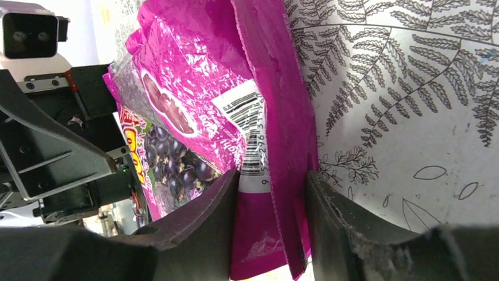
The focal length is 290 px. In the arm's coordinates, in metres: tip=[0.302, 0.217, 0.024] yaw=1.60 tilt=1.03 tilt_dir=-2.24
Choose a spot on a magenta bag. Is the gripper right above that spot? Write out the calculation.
Magenta bag: pixel (210, 47)
Going straight down, the gripper lands at: (303, 164)
Error right in the picture ≈ -0.007 m
Error up in the picture ≈ 0.062 m
Picture right, in the arm's axes = (cos(yaw), sin(yaw)) = (cos(1.60), sin(1.60)) = (-0.029, 1.000)
Picture up, in the arm's axes = (-sin(yaw), cos(yaw)) = (-1.000, -0.029)
Move = error right × picture right + error up × picture up = -0.007 × (-0.029, 1.000) + 0.062 × (-1.000, -0.029) = (-0.062, -0.009) m
Goal = tip + move = (0.302, 0.217) + (-0.062, -0.009) = (0.240, 0.208) m
Distance to move = √((-0.062)² + (-0.009)²) = 0.063 m
Lined up (within 0.02 m)? 0.063 ≥ 0.02, so no
